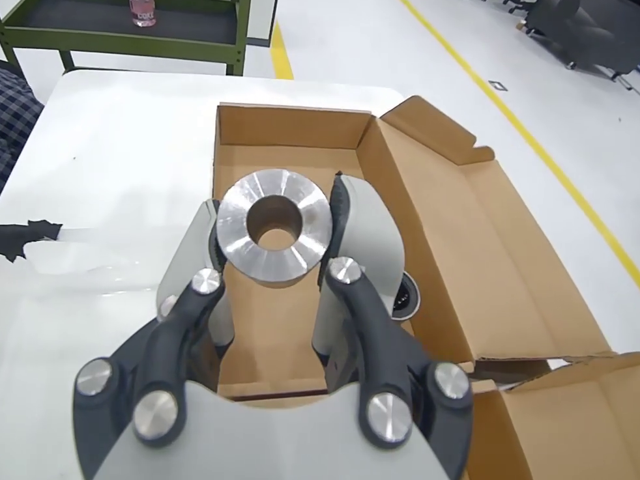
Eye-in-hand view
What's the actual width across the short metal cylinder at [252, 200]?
40 mm.
